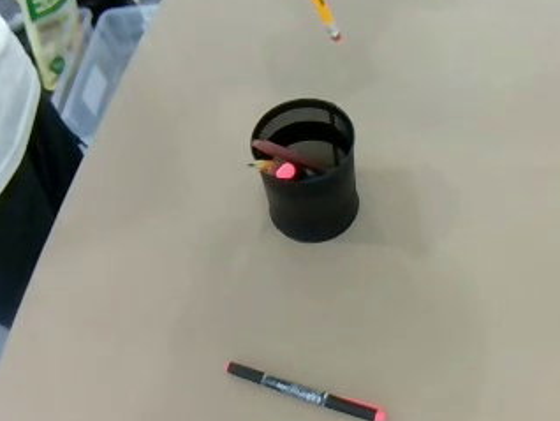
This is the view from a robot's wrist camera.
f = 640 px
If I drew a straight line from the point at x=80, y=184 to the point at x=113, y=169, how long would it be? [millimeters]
38 mm.
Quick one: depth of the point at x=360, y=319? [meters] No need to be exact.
0.53 m.
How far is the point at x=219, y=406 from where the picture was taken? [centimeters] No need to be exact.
51 cm.
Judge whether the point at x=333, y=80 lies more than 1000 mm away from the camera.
No.
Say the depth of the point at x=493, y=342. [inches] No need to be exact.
20 in.
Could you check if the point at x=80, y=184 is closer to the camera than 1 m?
Yes.
